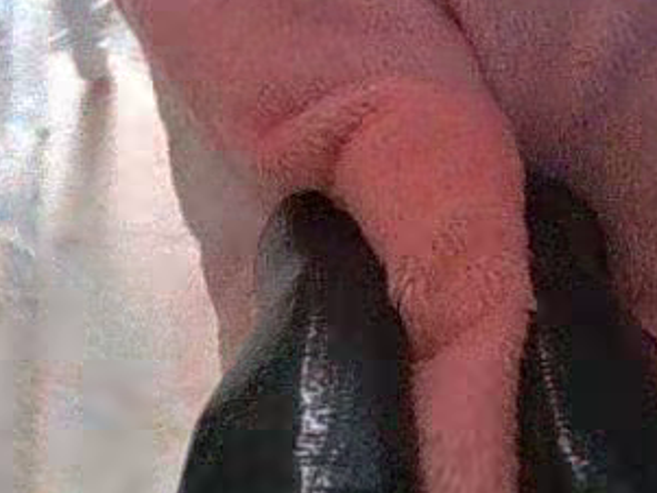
Between the spot at pixel 271,129 and the spot at pixel 1,385, the one lying at greater depth is the spot at pixel 1,385.
With the spot at pixel 538,131 set to zero depth, the spot at pixel 3,97 sits at 535 mm.
Measured in 3D, the distance from the spot at pixel 644,136 to the spot at pixel 3,97 is 605 mm.
